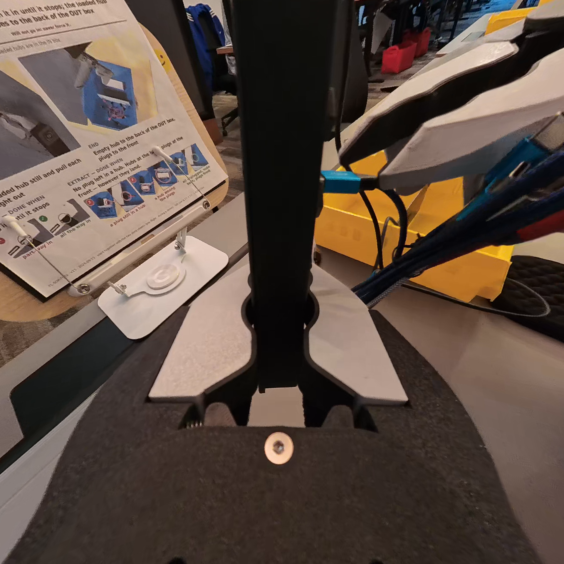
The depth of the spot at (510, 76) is 10.5 cm.
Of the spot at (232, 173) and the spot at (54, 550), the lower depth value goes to the spot at (54, 550).
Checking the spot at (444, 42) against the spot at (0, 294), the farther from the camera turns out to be the spot at (444, 42).
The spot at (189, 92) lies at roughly 74.8 cm from the camera.
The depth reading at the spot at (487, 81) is 10.6 cm.
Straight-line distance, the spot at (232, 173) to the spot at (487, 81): 248.2 cm.
